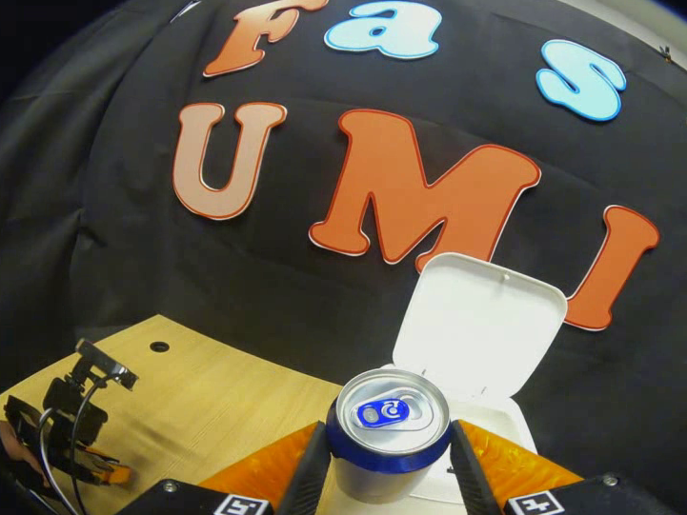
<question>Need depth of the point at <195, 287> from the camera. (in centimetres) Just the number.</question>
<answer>68.6</answer>
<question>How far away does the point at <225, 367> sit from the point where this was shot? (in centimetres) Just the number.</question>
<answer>63.0</answer>
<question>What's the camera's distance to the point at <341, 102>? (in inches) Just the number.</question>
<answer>18.7</answer>
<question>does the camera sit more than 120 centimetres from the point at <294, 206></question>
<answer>No</answer>
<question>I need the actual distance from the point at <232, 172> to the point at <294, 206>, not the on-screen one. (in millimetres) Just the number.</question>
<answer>164</answer>
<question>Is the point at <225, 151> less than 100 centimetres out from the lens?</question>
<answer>Yes</answer>
